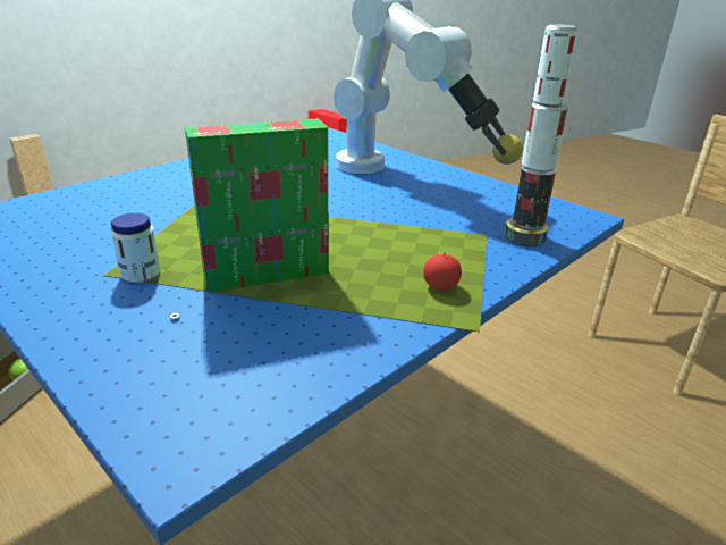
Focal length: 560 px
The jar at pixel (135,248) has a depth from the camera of 94.4 centimetres.
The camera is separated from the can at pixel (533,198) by 110.4 centimetres.
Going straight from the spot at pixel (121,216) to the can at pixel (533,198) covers 76.6 centimetres.
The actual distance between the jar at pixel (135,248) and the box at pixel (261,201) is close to 23.2 centimetres.
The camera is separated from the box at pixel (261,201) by 91.4 centimetres.
